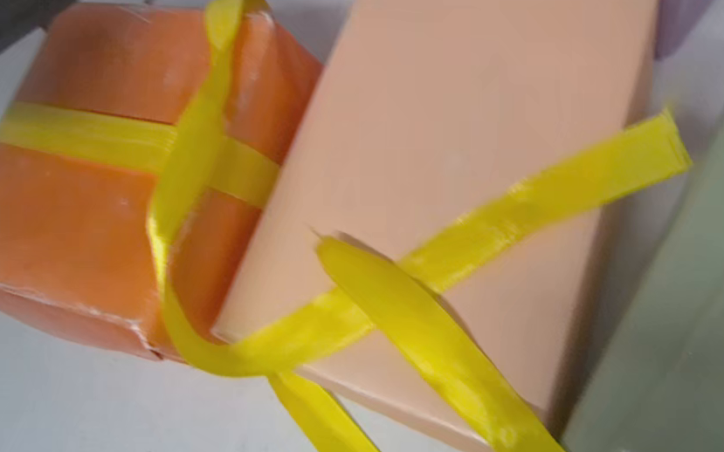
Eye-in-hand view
Along the optical axis, pixel (290, 196) is offset behind pixel (578, 261) by 4.8 centimetres.
The distance from the camera to pixel (665, 1) is 21.1 centimetres.
The camera depth at pixel (630, 385) is 16.0 centimetres.
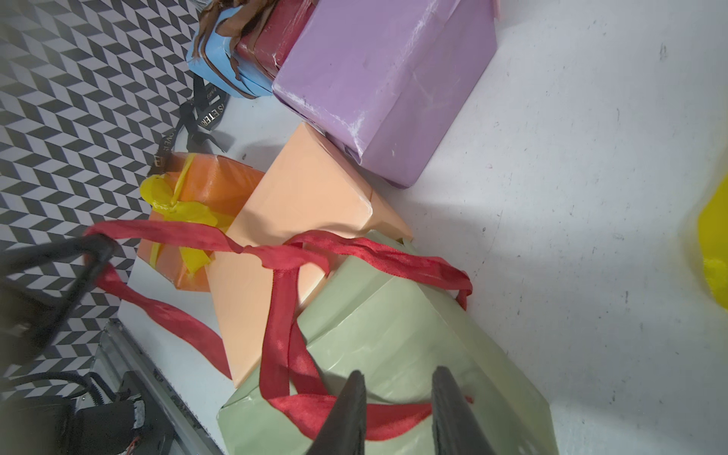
The distance from the camera to pixel (237, 294) is 20.6 centimetres.
The camera depth at pixel (256, 51) is 25.8 centimetres.
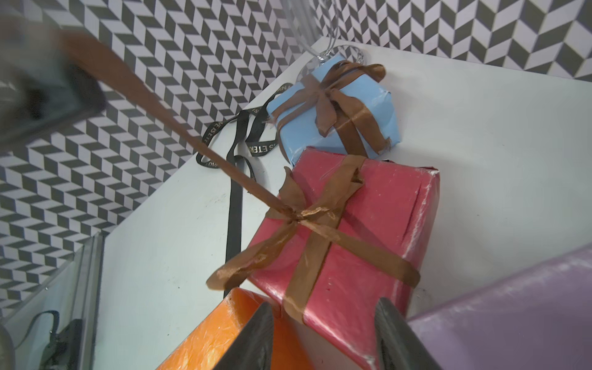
The distance from the camera to pixel (373, 27) is 41.4 centimetres.
The camera depth at pixel (250, 54) is 50.2 centimetres.
